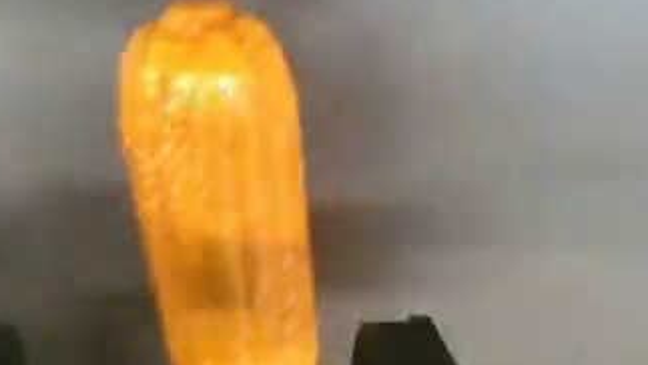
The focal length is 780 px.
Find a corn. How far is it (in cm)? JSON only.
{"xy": [209, 133], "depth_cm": 18.3}
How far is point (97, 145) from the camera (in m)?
0.234
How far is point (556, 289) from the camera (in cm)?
22.9
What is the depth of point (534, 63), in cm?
21.3
